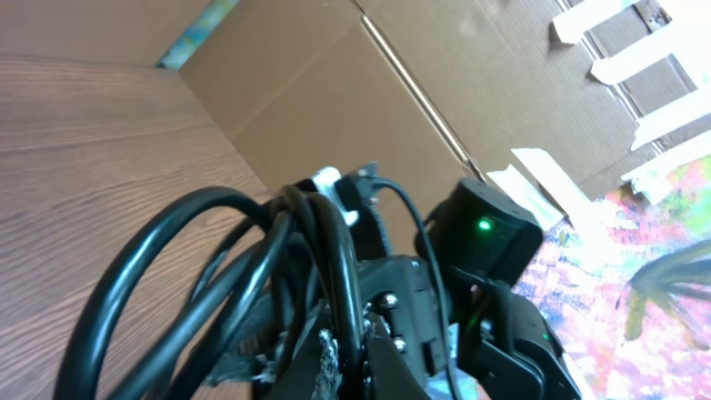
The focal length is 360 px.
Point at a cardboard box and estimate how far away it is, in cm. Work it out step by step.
Position in the image: (420, 85)
Endpoints: (206, 106), (626, 106)
Apparent span = 626 - 206 = 420 px
Physical span: about 92.5 cm
Depth = focal length * physical span / apparent span = 360 * 92.5 / 420 = 79.3 cm
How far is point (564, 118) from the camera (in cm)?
71.6
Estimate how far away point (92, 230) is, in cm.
50.8
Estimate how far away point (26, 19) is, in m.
0.530
